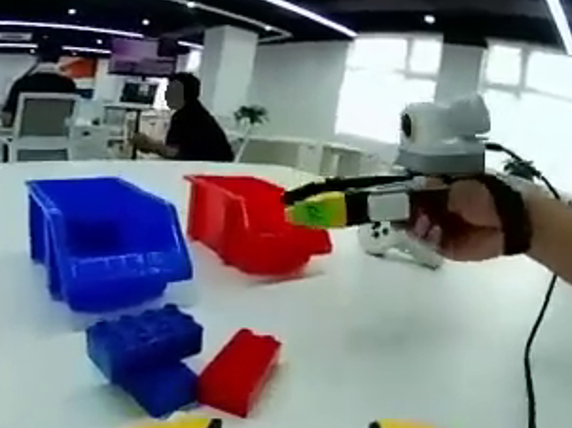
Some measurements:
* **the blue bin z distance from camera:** 40.9 cm
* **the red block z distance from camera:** 22.6 cm
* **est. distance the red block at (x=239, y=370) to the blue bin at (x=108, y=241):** 25.7 cm
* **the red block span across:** 3.4 cm
